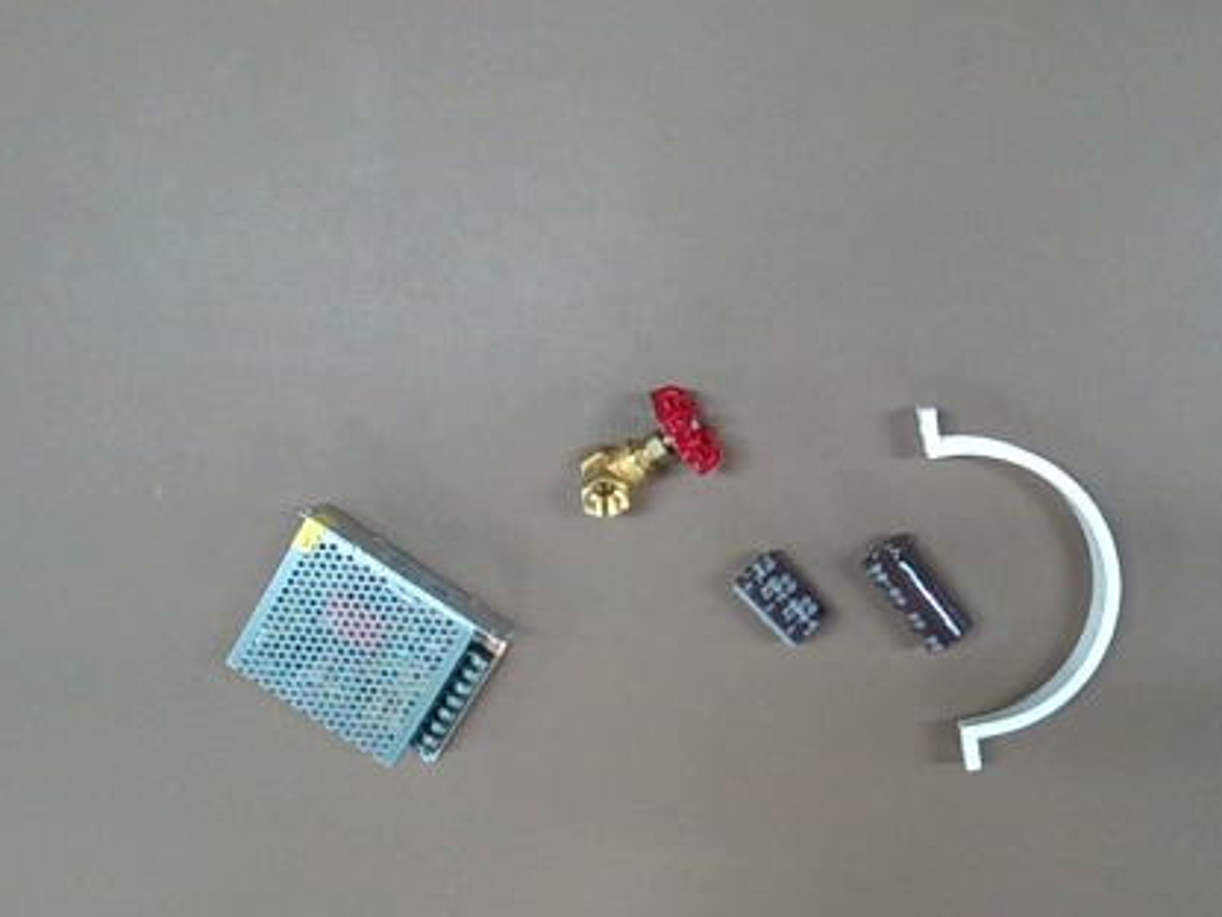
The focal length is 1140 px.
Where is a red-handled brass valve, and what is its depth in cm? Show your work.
Pixel: (615, 468)
Endpoints: (582, 477), (704, 420)
Span in the image = √((704 - 582)² + (477 - 420)²) = 135 px
Actual span ≈ 7.3 cm
Distance = focal length · actual span / span in the image = 1140 · 7.3 / 135 = 61.6 cm
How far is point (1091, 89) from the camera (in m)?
0.571
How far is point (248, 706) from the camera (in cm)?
67.6
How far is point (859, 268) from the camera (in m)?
0.598
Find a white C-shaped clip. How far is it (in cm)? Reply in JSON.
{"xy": [1105, 565], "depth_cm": 59.6}
